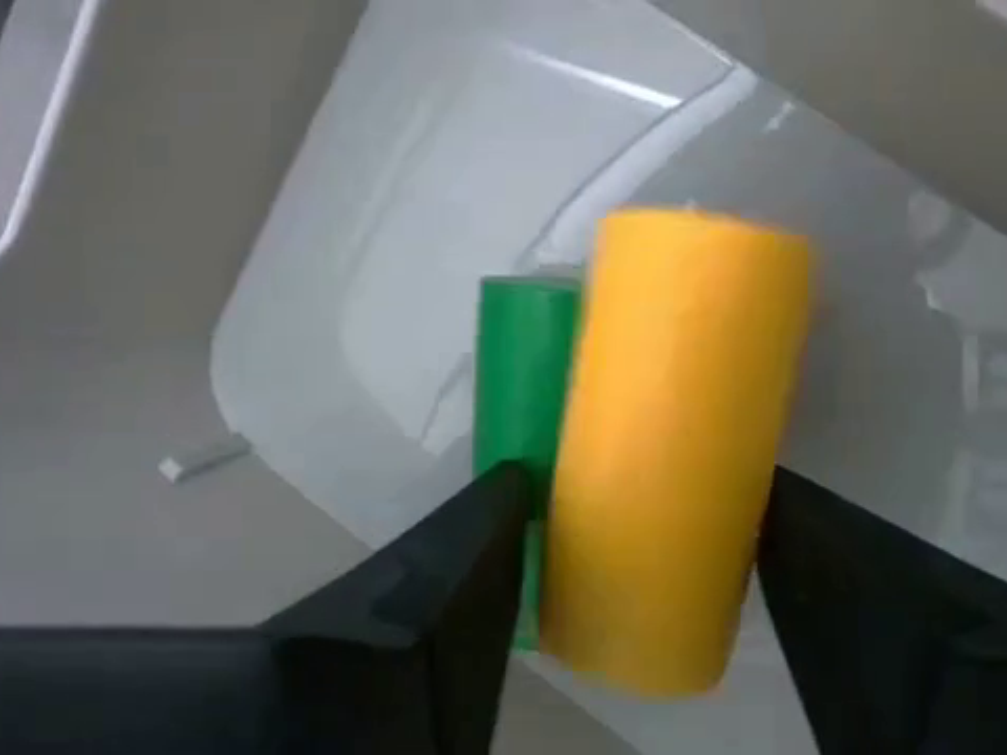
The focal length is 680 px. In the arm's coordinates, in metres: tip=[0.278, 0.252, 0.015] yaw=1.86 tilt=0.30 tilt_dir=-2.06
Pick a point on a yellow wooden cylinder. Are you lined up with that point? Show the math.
Yellow wooden cylinder: pixel (676, 439)
Spot straight below the gripper: (640, 503)
Error right in the picture ≈ 0.008 m
Error up in the picture ≈ 0.015 m
Picture right, in the arm's axes = (cos(yaw), sin(yaw)) = (cos(1.86), sin(1.86)) = (-0.285, 0.958)
Picture up, in the arm's axes = (-sin(yaw), cos(yaw)) = (-0.958, -0.285)
Move = error right × picture right + error up × picture up = 0.008 × (-0.285, 0.958) + 0.015 × (-0.958, -0.285) = (-0.017, 0.003) m
New position = tip + move = (0.278, 0.252) + (-0.017, 0.003) = (0.261, 0.255) m
Length of the move = √((-0.017)² + 0.003²) = 0.017 m
Lined up (within 0.02 m)? 0.017 < 0.02, so yes
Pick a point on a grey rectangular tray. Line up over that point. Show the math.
Grey rectangular tray: pixel (405, 273)
Spot straight below the gripper: (640, 503)
Error right in the picture ≈ -0.048 m
Error up in the picture ≈ 0.037 m
Picture right, in the arm's axes = (cos(yaw), sin(yaw)) = (cos(1.86), sin(1.86)) = (-0.285, 0.958)
Picture up, in the arm's axes = (-sin(yaw), cos(yaw)) = (-0.958, -0.285)
Move = error right × picture right + error up × picture up = -0.048 × (-0.285, 0.958) + 0.037 × (-0.958, -0.285) = (-0.022, -0.057) m
New position = tip + move = (0.278, 0.252) + (-0.022, -0.057) = (0.256, 0.195) m
Length of the move = √((-0.022)² + (-0.057)²) = 0.061 m
Lined up to begin with (within 0.02 m)? 0.061 ≥ 0.02, so no
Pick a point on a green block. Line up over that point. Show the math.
Green block: pixel (521, 399)
Spot straight below the gripper: (640, 503)
Error right in the picture ≈ -0.018 m
Error up in the picture ≈ 0.017 m
Picture right, in the arm's axes = (cos(yaw), sin(yaw)) = (cos(1.86), sin(1.86)) = (-0.285, 0.958)
Picture up, in the arm's axes = (-sin(yaw), cos(yaw)) = (-0.958, -0.285)
Move = error right × picture right + error up × picture up = -0.018 × (-0.285, 0.958) + 0.017 × (-0.958, -0.285) = (-0.011, -0.022) m
New position = tip + move = (0.278, 0.252) + (-0.011, -0.022) = (0.267, 0.230) m
Length of the move = √((-0.011)² + (-0.022)²) = 0.025 m
Lined up to begin with (within 0.02 m)? 0.025 ≥ 0.02, so no
